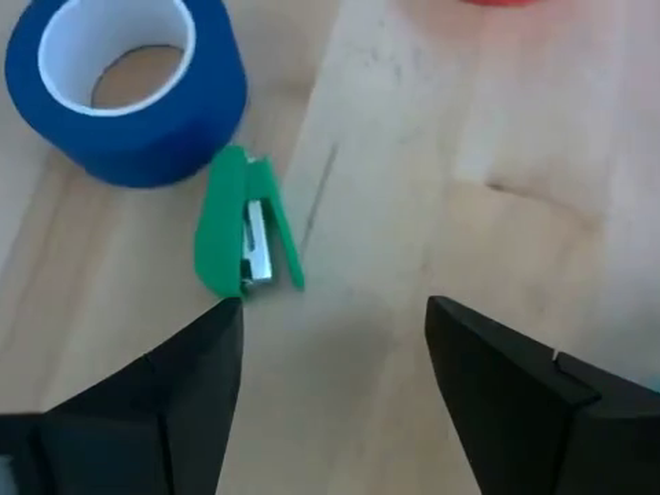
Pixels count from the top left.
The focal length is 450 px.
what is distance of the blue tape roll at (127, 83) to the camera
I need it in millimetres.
The camera sees the blue tape roll at (127, 83) at a depth of 134mm.
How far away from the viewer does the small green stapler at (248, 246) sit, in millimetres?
The small green stapler at (248, 246) sits 118mm from the camera.
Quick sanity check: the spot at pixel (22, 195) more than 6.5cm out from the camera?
yes
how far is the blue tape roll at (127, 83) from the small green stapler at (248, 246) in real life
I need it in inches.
The segment joining the small green stapler at (248, 246) and the blue tape roll at (127, 83) has a length of 2.6in.
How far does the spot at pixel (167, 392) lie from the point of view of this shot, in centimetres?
The spot at pixel (167, 392) has a depth from the camera of 6.3cm.
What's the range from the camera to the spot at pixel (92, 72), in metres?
From where the picture was taken, the spot at pixel (92, 72) is about 0.129m away.
